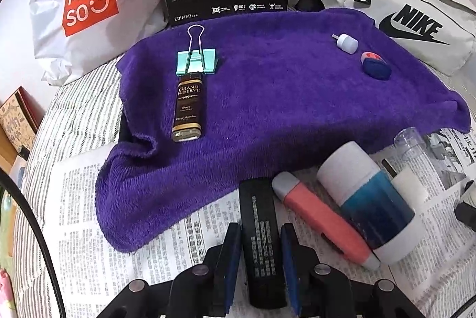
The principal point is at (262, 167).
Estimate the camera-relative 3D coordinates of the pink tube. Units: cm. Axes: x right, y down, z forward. (2.1, 1.2, 12.8)
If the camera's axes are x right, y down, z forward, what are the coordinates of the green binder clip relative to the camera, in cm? (-5.7, -11.5, 18.5)
